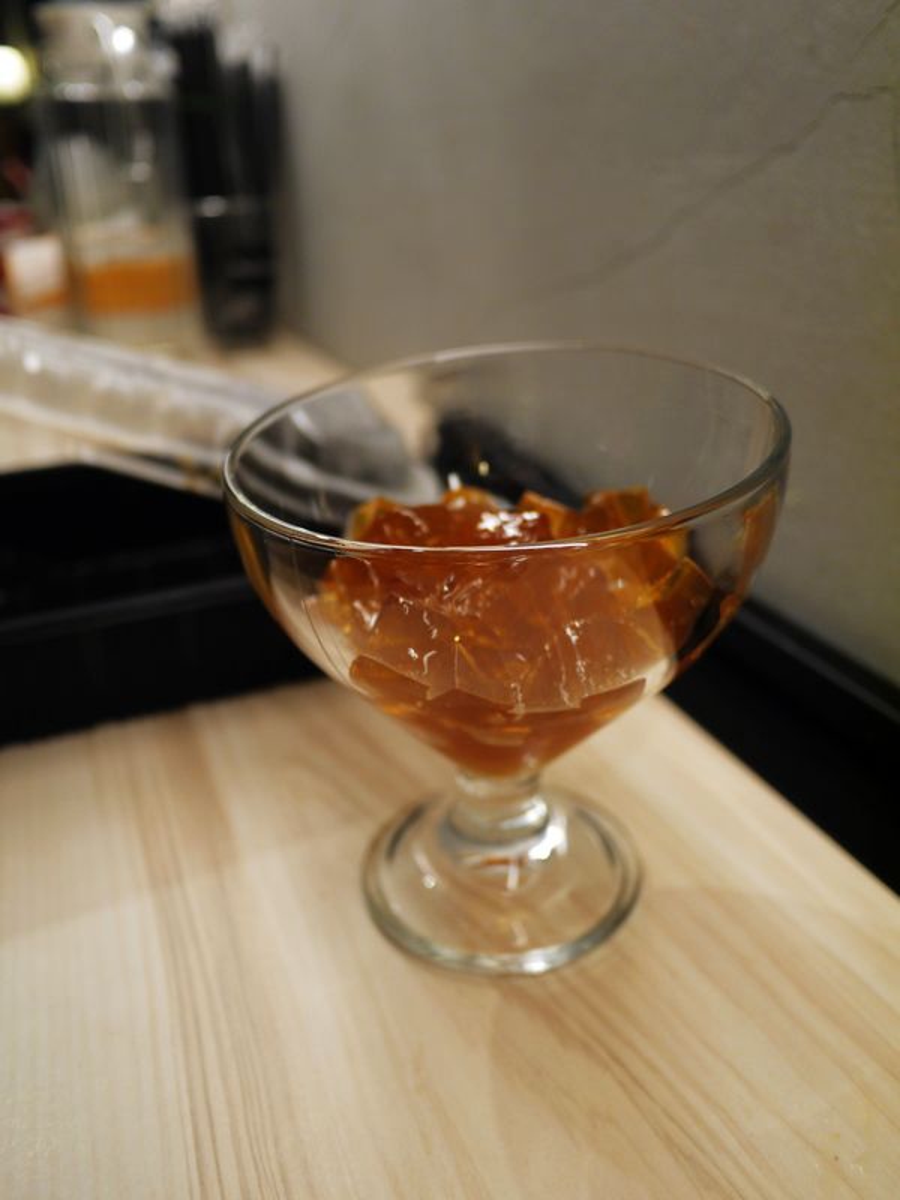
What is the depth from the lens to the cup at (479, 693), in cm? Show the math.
Edge pixels: (510, 344), (510, 972)
Actual span across the line of sight ≈ 12.5 cm
Apparent span = 972 − 344 = 628 px
Focal length ≈ 970 px
Depth = focal length × actual span / apparent span = 970 × 12.5 / 628 = 19.3 cm
